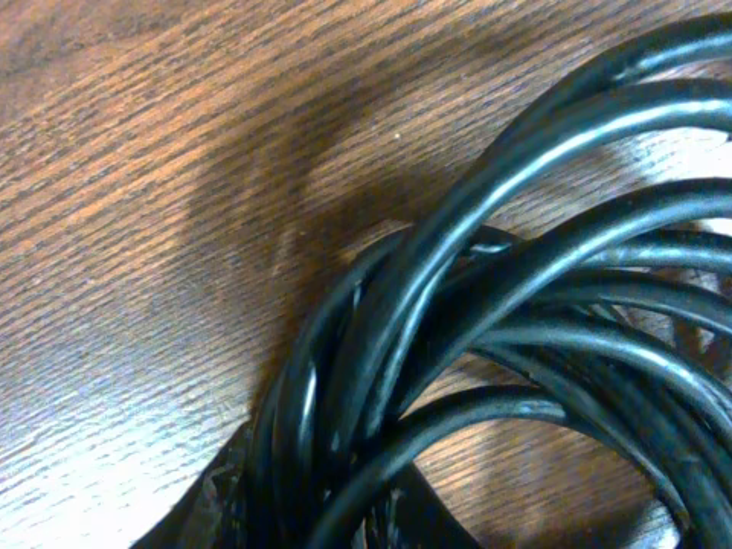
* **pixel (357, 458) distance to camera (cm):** 7.3
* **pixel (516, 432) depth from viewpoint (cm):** 10.2
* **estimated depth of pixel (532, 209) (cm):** 9.0
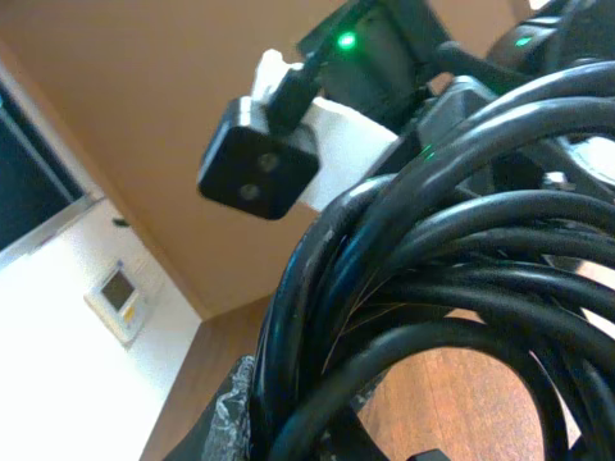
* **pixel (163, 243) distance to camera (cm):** 94.7
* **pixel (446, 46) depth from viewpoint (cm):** 21.6
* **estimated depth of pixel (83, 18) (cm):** 74.7
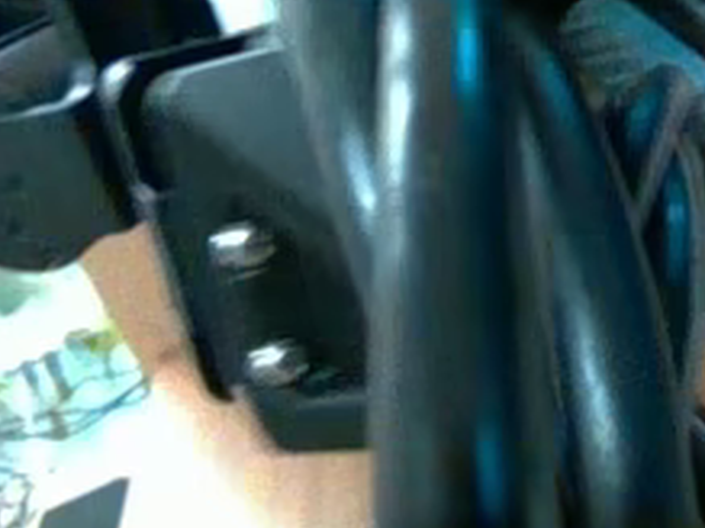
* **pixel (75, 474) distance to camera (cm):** 293.3
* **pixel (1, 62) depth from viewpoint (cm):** 29.5
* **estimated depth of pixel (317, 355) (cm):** 17.3
